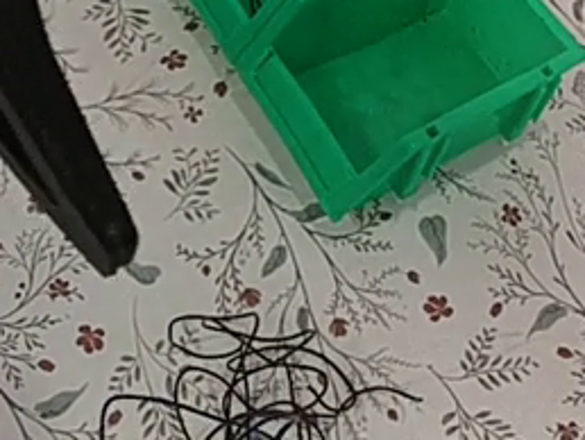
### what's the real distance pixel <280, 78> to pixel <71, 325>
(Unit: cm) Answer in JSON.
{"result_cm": 18.9}

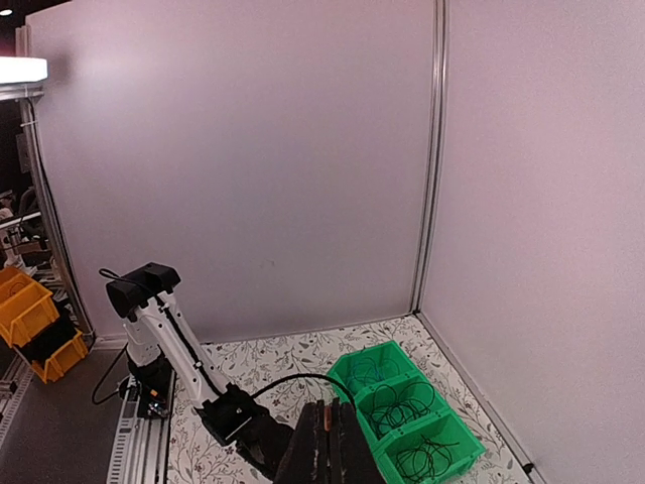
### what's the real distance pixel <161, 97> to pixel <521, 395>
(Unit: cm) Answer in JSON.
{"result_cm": 102.9}

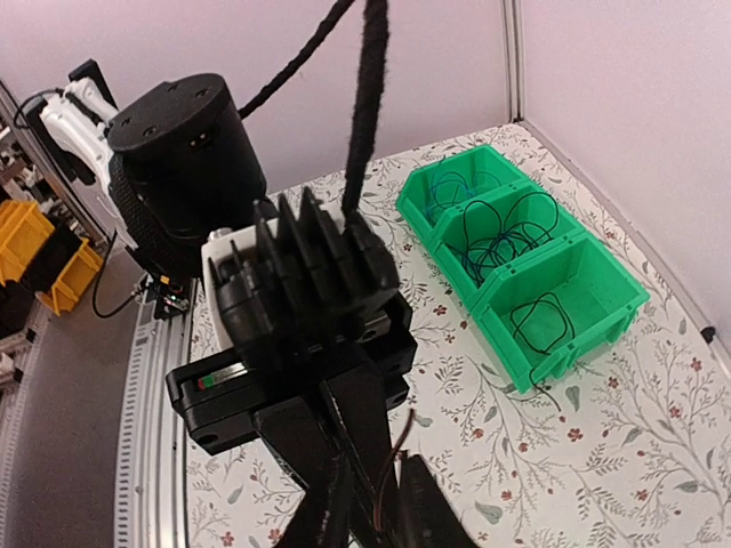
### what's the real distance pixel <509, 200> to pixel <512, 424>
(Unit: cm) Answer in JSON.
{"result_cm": 29.9}

